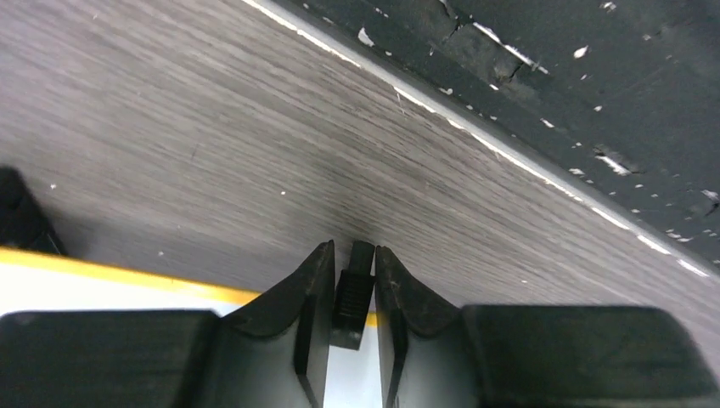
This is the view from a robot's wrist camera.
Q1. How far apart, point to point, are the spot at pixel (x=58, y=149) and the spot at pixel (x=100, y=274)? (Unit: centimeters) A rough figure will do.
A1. approx. 5 centimeters

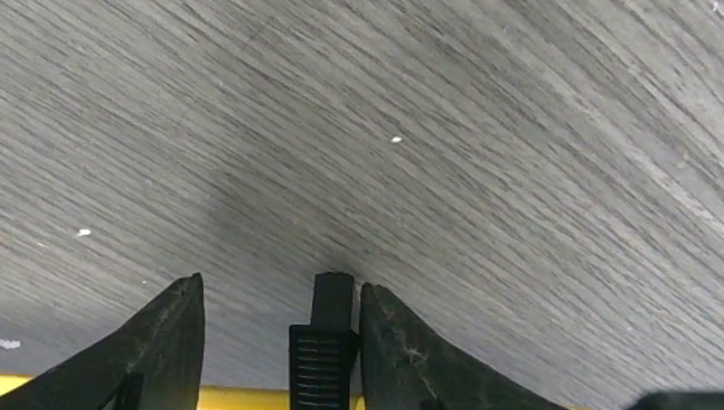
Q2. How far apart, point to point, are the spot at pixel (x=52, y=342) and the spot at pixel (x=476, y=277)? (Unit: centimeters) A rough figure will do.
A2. approx. 12 centimeters

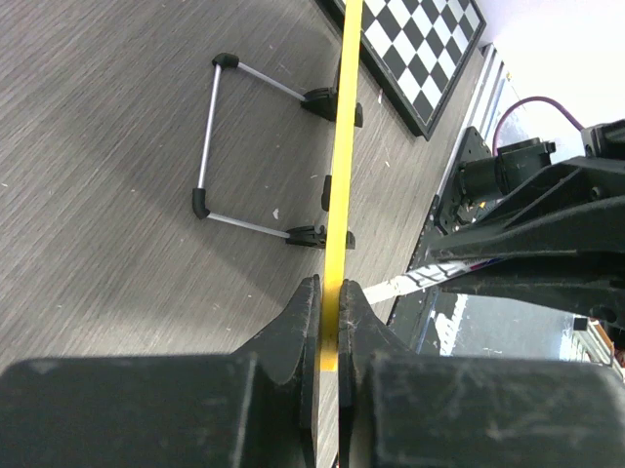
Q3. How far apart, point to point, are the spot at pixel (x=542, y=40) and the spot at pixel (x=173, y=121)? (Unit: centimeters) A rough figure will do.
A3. approx. 67 centimeters

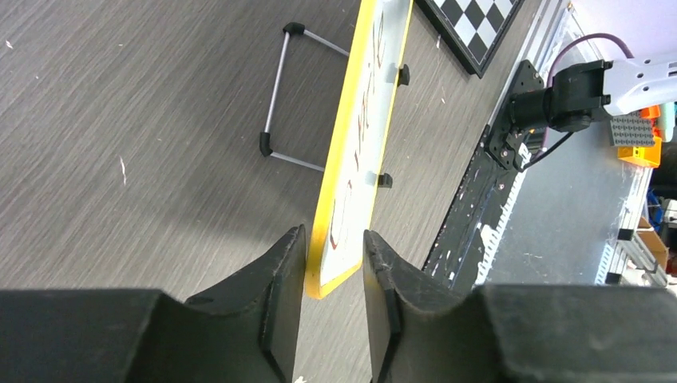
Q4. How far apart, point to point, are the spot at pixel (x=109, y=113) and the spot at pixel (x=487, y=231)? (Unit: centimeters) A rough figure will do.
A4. approx. 53 centimeters

